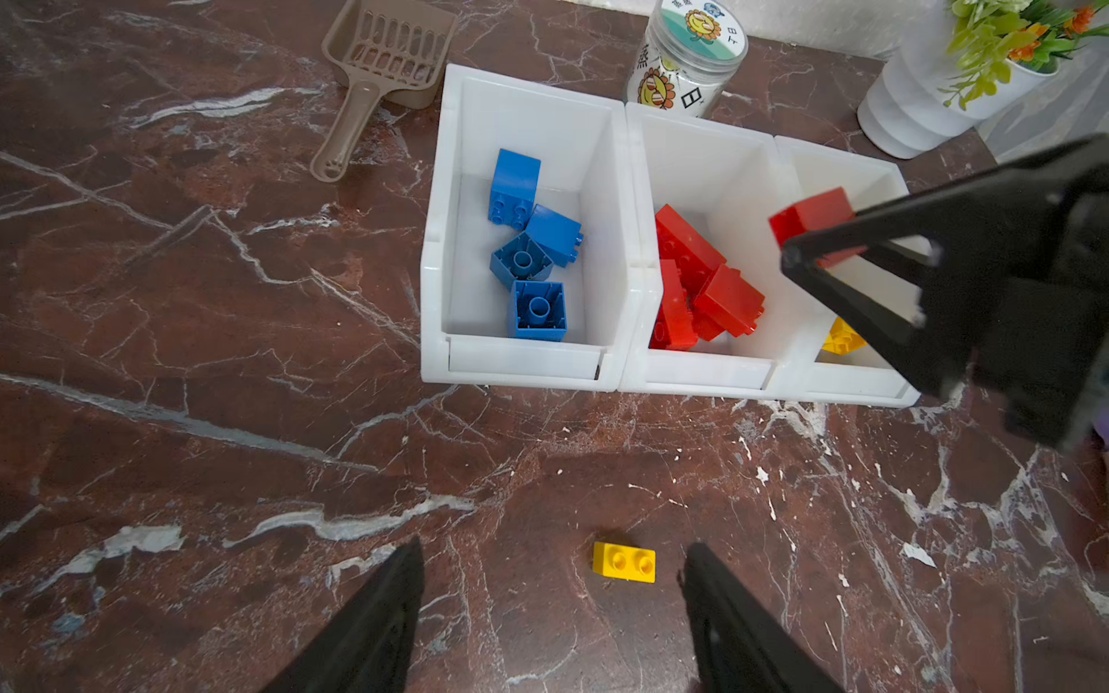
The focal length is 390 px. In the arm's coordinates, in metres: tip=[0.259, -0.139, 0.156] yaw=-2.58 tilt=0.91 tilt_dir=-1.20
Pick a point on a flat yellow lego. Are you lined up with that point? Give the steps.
Flat yellow lego: pixel (624, 562)
Going straight down, the gripper lands at: (488, 547)
Gap right in the picture: about 0.075 m
Gap up in the picture: about -0.007 m
Picture right, in the arm's axes = (cos(yaw), sin(yaw)) = (cos(-2.58), sin(-2.58)) = (-0.846, -0.533)
Picture up, in the arm's axes = (-sin(yaw), cos(yaw)) = (0.533, -0.846)
Move = gap right * picture right + gap up * picture up = 0.075 * (-0.846, -0.533) + (-0.007) * (0.533, -0.846) = (-0.067, -0.034) m
New position = tip + move = (0.259, -0.139) + (-0.067, -0.034) = (0.192, -0.173) m
Distance to move = sqrt((-0.067)^2 + (-0.034)^2) = 0.075 m
Lined up (within 0.02 m)? 0.075 >= 0.02, so no
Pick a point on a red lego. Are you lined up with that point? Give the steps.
Red lego: pixel (812, 221)
Going straight down, the gripper lands at: (488, 547)
Gap right in the picture: about 0.126 m
Gap up in the picture: about 0.129 m
Picture right, in the arm's axes = (cos(yaw), sin(yaw)) = (cos(-2.58), sin(-2.58)) = (-0.846, -0.533)
Picture up, in the arm's axes = (-sin(yaw), cos(yaw)) = (0.533, -0.846)
Move = gap right * picture right + gap up * picture up = 0.126 * (-0.846, -0.533) + 0.129 * (0.533, -0.846) = (-0.038, -0.176) m
New position = tip + move = (0.259, -0.139) + (-0.038, -0.176) = (0.221, -0.315) m
Distance to move = sqrt((-0.038)^2 + (-0.176)^2) = 0.180 m
Lined up (within 0.02 m)? 0.180 >= 0.02, so no
